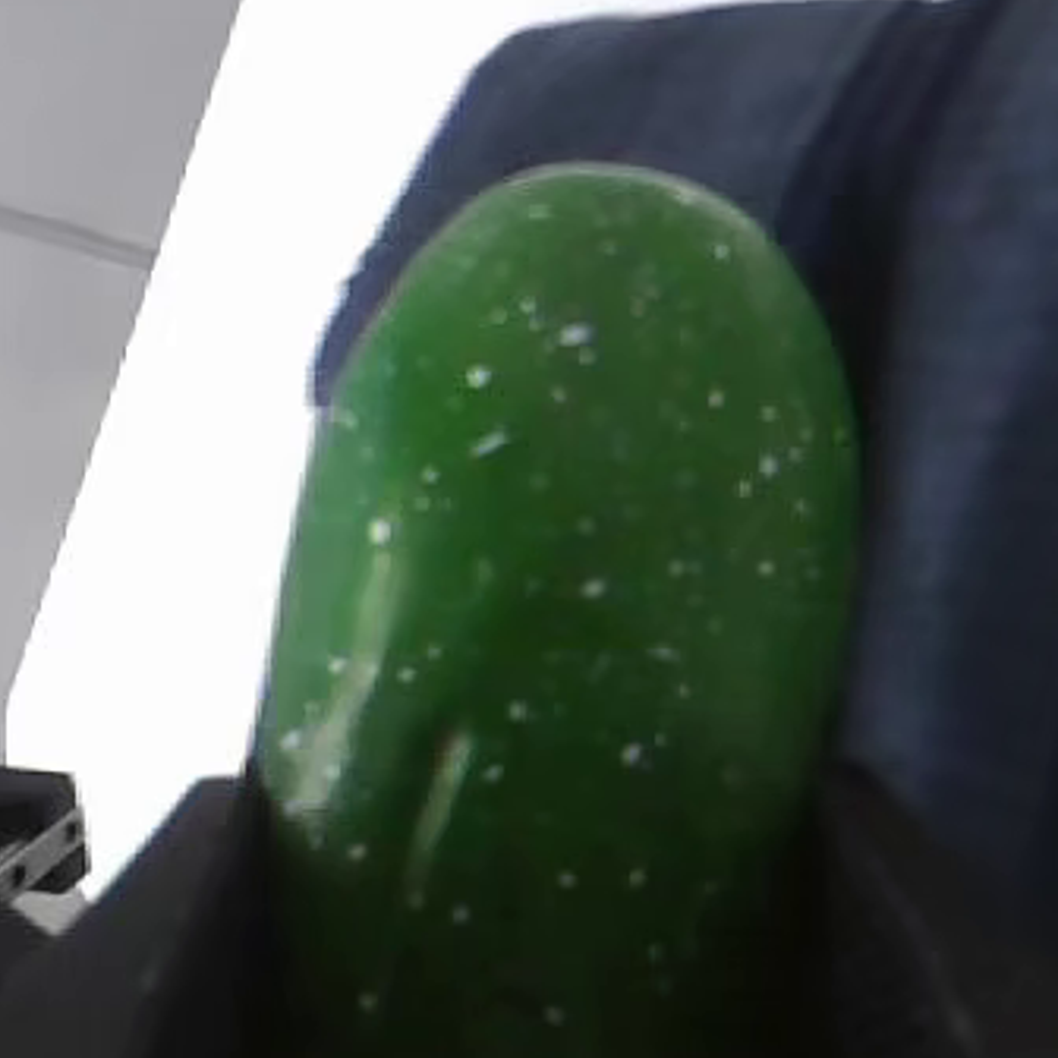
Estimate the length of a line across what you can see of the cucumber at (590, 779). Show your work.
True size ≈ 3.8 cm
Edges: (255, 738), (802, 805)
Size in the image = √((802 - 255)² + (805 - 738)²) = 551 px
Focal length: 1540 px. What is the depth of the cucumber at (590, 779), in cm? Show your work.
Depth = focal length · true size / size in the image = 1540 · 3.8 / 551 = 10.6 cm
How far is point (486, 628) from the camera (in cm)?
9.7
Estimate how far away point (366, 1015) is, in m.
0.100
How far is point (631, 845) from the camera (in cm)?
9.8
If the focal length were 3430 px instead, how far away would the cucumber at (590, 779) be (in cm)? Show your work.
Depth = focal length · true size / size in the image = 3430 · 3.8 / 551 = 23.7 cm
